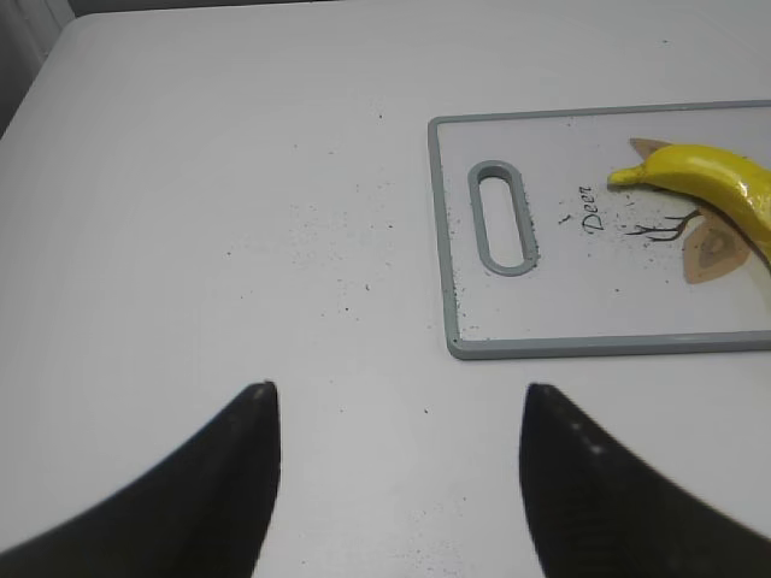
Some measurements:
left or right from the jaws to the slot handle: right
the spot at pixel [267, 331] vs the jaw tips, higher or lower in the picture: higher
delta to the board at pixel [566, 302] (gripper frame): right by 112 mm, down by 82 mm, forward by 254 mm
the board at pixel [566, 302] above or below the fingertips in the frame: above
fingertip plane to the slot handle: 322 mm
